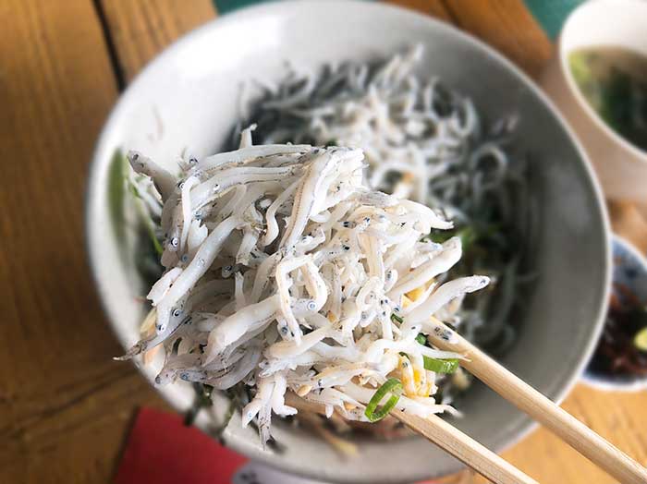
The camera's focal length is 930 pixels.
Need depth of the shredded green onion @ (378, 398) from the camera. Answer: About 6.6 inches.
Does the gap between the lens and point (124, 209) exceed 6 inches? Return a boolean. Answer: True
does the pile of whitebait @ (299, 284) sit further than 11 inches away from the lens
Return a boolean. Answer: False
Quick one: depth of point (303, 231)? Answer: About 6.6 inches.
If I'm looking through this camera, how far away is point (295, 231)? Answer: About 6.4 inches.
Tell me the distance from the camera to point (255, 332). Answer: About 6.5 inches.
